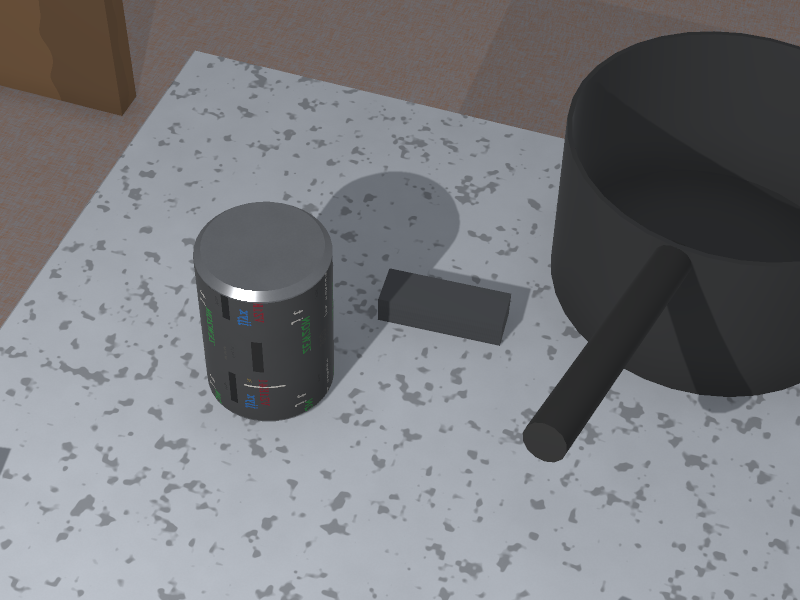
Query: Guess how far the point at (307, 310) is from the lens. (Unit: centimeters)
Result: about 74.1cm
Query: Let me check the distance from the pot at pixel (697, 185) to the block at pixel (444, 306). (Unit: centimeters)
Result: about 21.4cm
Query: The can at pixel (266, 309) and the block at pixel (444, 306): which is further from the camera?
Result: the block
Query: Find which of the point at (644, 31) and the pot at pixel (697, 185) lies farther from the camera.
Result: the point at (644, 31)
Query: Find the distance between the point at (785, 236) and the camera. (Unit: centimeters)
Result: about 90.8cm
Query: Camera distance of the point at (199, 212)? (Unit: centimeters)
Result: about 91.4cm
Query: How far off is the point at (397, 293) from whoever took this picture? (Unit: centimeters)
Result: about 84.6cm
